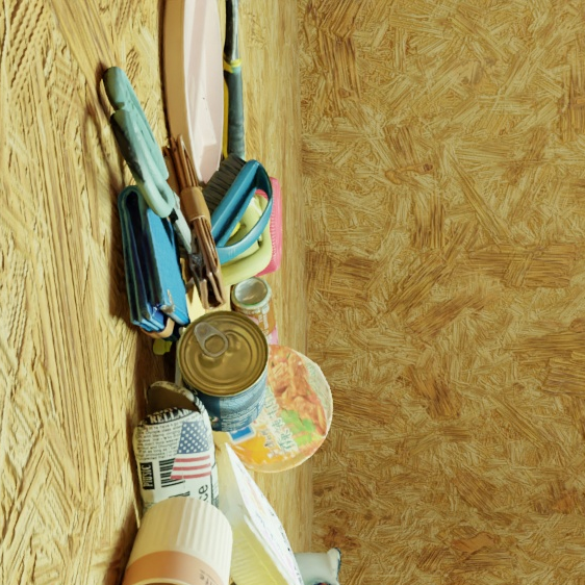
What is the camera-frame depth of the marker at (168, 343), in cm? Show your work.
Edge pixels: (188, 299), (153, 353)
Actual size across the line of sight ≈ 6.0 cm
Size in the image = √((188 − 153)² + (353 − 299)²) = 64 px
Focal length ≈ 960 px
Depth = focal length × actual size / size in the image = 960 × 6.0 / 64 = 90.0 cm
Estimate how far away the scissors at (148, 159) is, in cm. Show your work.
Edge pixels: (105, 71), (186, 252)
Actual size across the line of sight ≈ 15.2 cm
Size in the image = √((186 − 105)² + (252 − 71)²) = 198 px
Depth = focal length × actual size / size in the image = 960 × 15.2 / 198 = 73.7 cm
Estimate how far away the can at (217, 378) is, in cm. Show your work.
Edge pixels: (222, 310), (222, 431)
Actual size across the line of sight ≈ 10.5 cm
Size in the image = 431 − 310 = 121 px
Depth = focal length × actual size / size in the image = 960 × 10.5 / 121 = 83.3 cm
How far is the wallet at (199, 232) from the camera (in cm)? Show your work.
Edge pixels: (179, 137), (215, 307)
Actual size across the line of sight ≈ 15.5 cm
Size in the image = √((215 − 179)² + (307 − 137)²) = 174 px
Depth = focal length × actual size / size in the image = 960 × 15.5 / 174 = 85.5 cm
